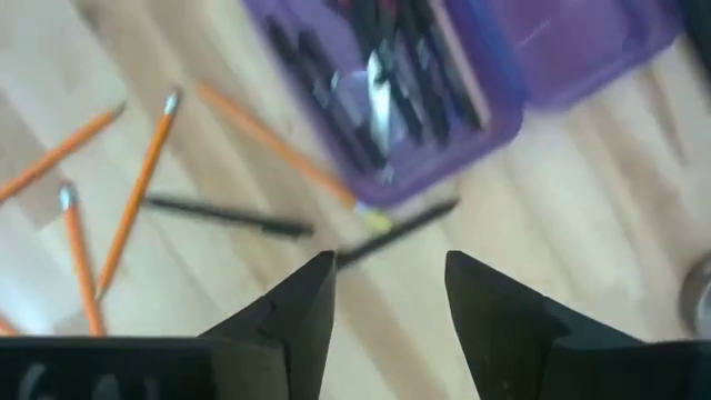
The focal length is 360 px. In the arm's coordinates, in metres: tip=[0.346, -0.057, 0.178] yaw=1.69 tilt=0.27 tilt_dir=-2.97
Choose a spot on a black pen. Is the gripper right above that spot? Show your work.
Black pen: at (397, 232)
Spot straight below the gripper: (375, 205)
Offset right in the picture ≈ 0.017 m
Offset up in the picture ≈ -0.022 m
Picture right, in the arm's axes = (cos(yaw), sin(yaw)) = (cos(1.69), sin(1.69)) = (-0.119, 0.993)
Picture up, in the arm's axes = (-sin(yaw), cos(yaw)) = (-0.993, -0.119)
Move = offset right * picture right + offset up * picture up = 0.017 * (-0.119, 0.993) + (-0.022) * (-0.993, -0.119) = (0.020, 0.019) m
Goal = tip + move = (0.346, -0.057) + (0.020, 0.019) = (0.366, -0.038) m
Length of the move = sqrt(0.020^2 + 0.019^2) = 0.028 m
Lined up (within 0.02 m)? 0.028 >= 0.02, so no
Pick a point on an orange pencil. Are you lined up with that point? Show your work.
Orange pencil: at (272, 146)
Spot straight below the gripper: (375, 205)
Offset right in the picture ≈ -0.084 m
Offset up in the picture ≈ 0.048 m
Picture right, in the arm's axes = (cos(yaw), sin(yaw)) = (cos(1.69), sin(1.69)) = (-0.119, 0.993)
Picture up, in the arm's axes = (-sin(yaw), cos(yaw)) = (-0.993, -0.119)
Move = offset right * picture right + offset up * picture up = -0.084 * (-0.119, 0.993) + 0.048 * (-0.993, -0.119) = (-0.038, -0.089) m
Goal = tip + move = (0.346, -0.057) + (-0.038, -0.089) = (0.308, -0.146) m
Length of the move = sqrt((-0.038)^2 + (-0.089)^2) = 0.097 m
Lined up (within 0.02 m)? 0.097 >= 0.02, so no
